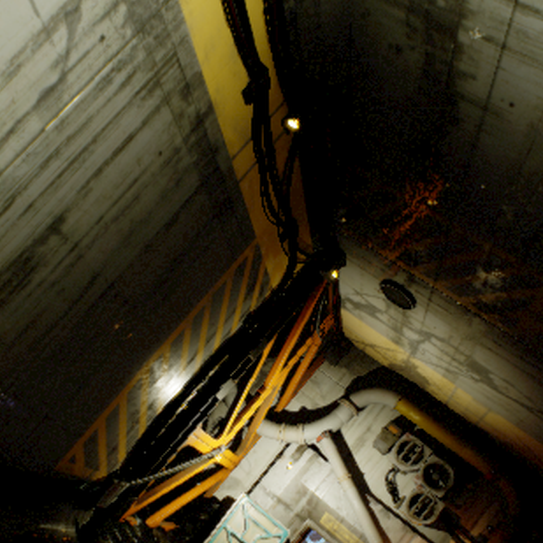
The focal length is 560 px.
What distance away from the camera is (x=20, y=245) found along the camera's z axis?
5065 mm

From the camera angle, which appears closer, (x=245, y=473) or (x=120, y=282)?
(x=120, y=282)

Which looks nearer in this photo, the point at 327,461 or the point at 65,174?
the point at 65,174

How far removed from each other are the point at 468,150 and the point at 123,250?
412 cm

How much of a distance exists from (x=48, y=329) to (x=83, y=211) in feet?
4.49

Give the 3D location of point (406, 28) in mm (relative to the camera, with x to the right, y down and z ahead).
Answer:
(1355, -2374, 6315)

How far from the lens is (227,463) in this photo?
13.9 meters

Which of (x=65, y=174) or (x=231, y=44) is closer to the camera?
(x=65, y=174)

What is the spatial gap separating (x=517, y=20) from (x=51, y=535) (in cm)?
843

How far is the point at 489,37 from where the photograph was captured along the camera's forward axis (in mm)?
5705

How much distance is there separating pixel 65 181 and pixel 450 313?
7.46 m

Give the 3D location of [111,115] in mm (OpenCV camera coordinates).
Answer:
(-1417, -1314, 5220)

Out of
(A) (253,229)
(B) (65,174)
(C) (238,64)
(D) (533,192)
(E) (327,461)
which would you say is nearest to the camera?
(B) (65,174)

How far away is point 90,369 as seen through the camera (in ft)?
22.6

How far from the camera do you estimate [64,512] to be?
819cm

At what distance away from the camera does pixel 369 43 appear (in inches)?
269

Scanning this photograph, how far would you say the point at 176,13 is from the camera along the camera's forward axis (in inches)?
208

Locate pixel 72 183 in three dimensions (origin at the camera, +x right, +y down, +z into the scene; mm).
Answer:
(-1799, -742, 5226)

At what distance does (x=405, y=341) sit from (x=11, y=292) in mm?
9657

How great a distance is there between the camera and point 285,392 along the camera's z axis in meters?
15.1

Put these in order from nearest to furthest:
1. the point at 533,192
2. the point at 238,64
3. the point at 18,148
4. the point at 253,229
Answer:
the point at 18,148
the point at 238,64
the point at 533,192
the point at 253,229

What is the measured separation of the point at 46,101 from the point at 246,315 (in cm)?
577

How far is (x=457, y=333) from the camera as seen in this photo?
1078 centimetres
